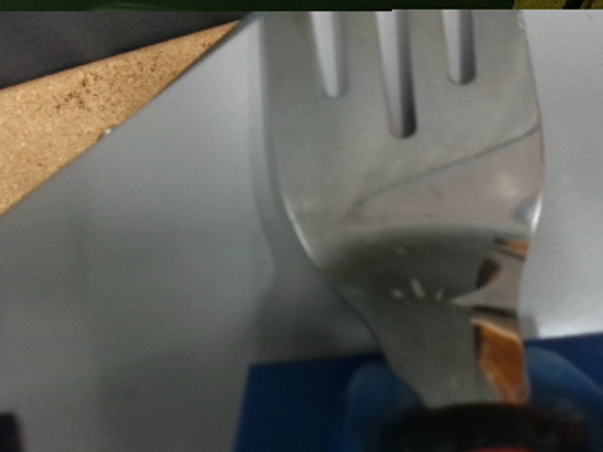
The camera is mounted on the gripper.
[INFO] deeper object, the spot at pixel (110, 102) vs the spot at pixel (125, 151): the spot at pixel (110, 102)
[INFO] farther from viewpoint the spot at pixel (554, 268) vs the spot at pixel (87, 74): the spot at pixel (87, 74)
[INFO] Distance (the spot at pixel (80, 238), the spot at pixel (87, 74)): 30.7 cm
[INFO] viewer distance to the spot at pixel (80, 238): 9.5 cm
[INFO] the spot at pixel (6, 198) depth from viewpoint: 35.4 cm
